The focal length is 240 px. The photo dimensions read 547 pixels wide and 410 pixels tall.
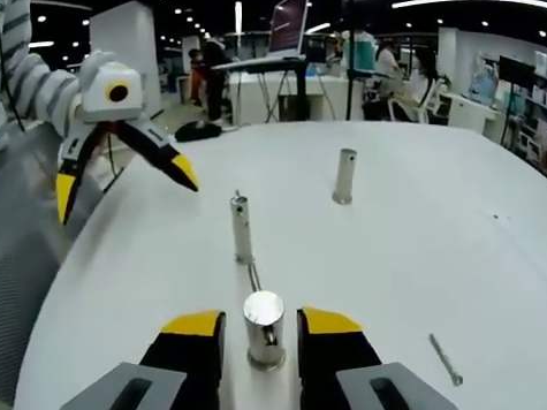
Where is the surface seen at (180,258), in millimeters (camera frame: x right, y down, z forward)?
(-88, 52, 218)

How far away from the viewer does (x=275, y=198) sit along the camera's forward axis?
0.307 metres

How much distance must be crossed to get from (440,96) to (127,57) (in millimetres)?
4964

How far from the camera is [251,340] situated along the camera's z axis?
116mm

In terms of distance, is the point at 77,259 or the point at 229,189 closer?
the point at 77,259

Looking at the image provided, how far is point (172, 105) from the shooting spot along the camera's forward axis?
4642 mm

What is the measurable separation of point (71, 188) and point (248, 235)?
0.174 m

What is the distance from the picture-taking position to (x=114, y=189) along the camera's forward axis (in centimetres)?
33.8

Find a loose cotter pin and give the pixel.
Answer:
(445, 359)

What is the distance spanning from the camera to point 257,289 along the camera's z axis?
0.190 m

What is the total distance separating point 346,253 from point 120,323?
0.210 metres

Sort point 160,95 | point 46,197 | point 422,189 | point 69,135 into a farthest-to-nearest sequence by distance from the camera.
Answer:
point 160,95 → point 422,189 → point 46,197 → point 69,135

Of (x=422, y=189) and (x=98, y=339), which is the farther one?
(x=422, y=189)

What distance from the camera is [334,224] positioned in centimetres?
26.1

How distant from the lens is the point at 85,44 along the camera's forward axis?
2903 millimetres

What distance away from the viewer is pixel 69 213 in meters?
0.167

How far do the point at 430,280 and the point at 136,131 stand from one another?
35.6 centimetres

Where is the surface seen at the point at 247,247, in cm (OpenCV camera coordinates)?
(-2.2, 3.6, 20.5)
